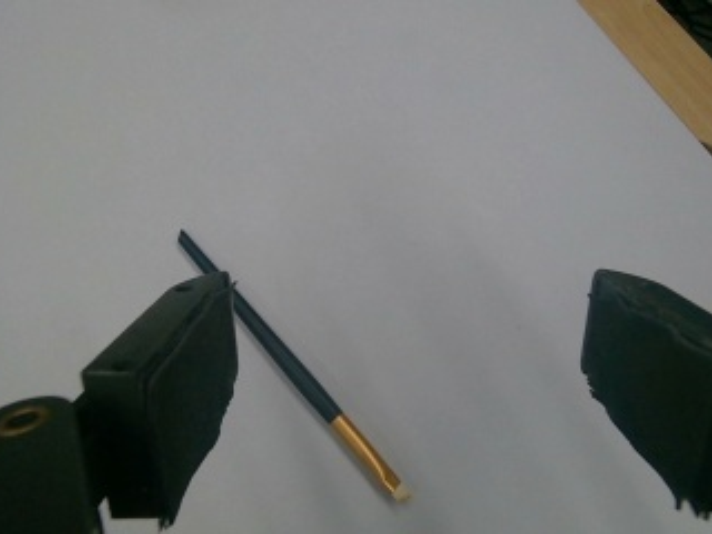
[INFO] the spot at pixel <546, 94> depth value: 29cm
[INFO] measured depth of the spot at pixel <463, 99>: 28cm
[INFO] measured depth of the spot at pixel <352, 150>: 26cm
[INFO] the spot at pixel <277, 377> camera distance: 20cm
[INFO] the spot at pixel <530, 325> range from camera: 23cm
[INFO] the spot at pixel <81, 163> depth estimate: 23cm
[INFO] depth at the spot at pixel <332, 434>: 19cm
